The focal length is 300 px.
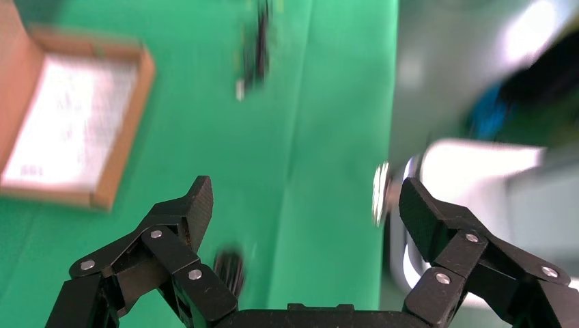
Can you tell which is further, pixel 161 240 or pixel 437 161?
pixel 437 161

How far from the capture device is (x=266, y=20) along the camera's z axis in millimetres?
542

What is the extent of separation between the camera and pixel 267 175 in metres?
0.442

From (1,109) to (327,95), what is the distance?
0.473 meters

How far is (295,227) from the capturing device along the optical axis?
420 mm

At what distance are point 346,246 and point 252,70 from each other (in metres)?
0.321

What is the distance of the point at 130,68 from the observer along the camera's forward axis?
0.485m

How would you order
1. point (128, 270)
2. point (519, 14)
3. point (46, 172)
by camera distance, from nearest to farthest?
1. point (128, 270)
2. point (46, 172)
3. point (519, 14)

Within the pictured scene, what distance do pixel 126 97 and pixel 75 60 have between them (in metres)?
0.116

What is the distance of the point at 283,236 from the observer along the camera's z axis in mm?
415

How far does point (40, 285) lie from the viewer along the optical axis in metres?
0.370

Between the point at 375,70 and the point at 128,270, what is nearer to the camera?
the point at 128,270

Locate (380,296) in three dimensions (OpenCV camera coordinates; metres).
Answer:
(0.122, 0.174, 0.398)

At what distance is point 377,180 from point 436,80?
0.772ft

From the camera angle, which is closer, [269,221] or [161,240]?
[161,240]

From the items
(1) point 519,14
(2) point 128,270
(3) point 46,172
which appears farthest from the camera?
(1) point 519,14

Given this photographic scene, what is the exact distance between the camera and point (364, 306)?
0.391m

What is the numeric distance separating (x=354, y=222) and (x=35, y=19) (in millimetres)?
637

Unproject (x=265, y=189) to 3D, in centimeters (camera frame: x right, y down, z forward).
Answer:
(-3.5, 3.2, 43.5)

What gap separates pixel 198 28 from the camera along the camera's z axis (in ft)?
1.739

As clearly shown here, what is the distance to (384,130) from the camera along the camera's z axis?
474 mm

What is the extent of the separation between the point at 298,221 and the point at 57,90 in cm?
43.0

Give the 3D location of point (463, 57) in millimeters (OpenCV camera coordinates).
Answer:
(326, -208, 555)
